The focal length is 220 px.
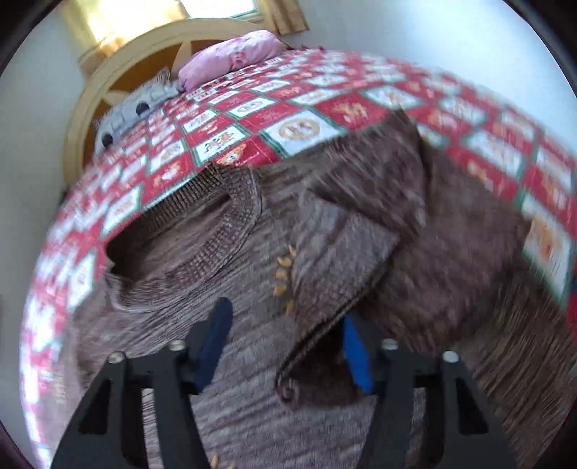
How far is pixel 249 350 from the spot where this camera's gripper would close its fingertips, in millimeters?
36

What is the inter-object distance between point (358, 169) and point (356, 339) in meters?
0.135

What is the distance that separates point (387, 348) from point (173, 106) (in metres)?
1.012

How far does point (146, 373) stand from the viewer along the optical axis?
0.193 ft

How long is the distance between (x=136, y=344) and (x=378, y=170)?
251 mm

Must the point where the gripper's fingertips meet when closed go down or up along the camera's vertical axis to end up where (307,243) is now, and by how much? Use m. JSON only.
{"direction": "up", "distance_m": 0.036}

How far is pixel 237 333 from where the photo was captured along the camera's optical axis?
5.16 inches

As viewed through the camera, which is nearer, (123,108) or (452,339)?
(452,339)

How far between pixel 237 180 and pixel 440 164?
0.190 m

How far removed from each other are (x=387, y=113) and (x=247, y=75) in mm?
621

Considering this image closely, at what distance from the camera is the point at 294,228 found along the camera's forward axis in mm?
160

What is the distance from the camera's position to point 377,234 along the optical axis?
12.5cm

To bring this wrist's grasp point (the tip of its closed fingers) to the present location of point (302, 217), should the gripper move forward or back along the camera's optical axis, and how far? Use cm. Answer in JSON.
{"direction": "forward", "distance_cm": 2.4}

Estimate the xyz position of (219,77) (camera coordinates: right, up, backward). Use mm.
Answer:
(-298, 819, -812)

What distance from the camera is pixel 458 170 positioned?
14.2cm

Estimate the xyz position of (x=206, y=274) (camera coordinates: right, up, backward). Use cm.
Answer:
(-5.9, -2.3, -16.6)

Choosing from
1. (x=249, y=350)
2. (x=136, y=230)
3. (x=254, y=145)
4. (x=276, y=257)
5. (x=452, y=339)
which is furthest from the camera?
(x=254, y=145)

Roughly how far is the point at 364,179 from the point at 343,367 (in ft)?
0.441

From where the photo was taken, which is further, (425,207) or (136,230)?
(136,230)

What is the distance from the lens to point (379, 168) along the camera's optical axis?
6.31 inches

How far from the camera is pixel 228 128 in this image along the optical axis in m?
0.336

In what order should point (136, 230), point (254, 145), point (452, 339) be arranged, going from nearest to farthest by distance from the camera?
1. point (452, 339)
2. point (136, 230)
3. point (254, 145)

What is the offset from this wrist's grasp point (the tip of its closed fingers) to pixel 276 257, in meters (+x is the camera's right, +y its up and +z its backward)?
(-0.003, 0.026, -0.022)

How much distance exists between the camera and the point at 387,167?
0.159m

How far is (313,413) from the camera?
0.300ft

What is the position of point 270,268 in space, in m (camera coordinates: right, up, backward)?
(-0.007, -0.016, -0.150)

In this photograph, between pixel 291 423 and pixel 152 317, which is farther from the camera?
pixel 152 317
